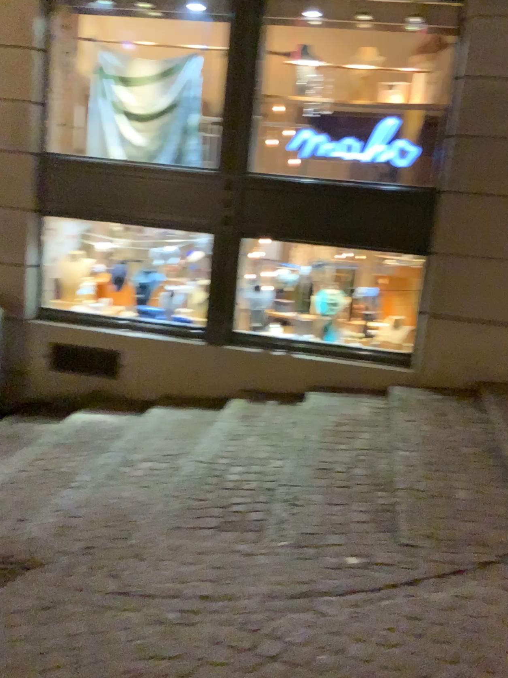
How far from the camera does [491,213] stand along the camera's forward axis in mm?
4845

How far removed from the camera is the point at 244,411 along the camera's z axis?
4969 millimetres

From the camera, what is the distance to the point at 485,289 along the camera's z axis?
491cm

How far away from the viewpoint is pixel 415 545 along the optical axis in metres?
2.87

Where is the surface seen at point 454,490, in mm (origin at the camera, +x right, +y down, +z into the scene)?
(1045, 789, 3368)

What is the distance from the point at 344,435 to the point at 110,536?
176 cm

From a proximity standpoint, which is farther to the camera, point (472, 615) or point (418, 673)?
point (472, 615)

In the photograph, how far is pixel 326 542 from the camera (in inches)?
116

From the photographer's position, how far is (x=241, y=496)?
350 centimetres

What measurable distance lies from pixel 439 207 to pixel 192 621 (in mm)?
3659

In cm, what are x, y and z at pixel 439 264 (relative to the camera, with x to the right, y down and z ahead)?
(143, -57, 497)

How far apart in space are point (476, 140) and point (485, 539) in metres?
3.15

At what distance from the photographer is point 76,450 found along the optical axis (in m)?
4.39

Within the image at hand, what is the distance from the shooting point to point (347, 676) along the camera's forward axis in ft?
6.72

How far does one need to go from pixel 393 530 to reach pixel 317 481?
0.68 metres

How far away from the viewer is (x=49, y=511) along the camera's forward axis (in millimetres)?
3439

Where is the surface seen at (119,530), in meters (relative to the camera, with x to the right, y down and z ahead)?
(-0.66, 0.93, 3.19)

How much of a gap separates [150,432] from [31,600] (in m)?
2.10

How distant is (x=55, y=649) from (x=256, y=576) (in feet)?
2.73
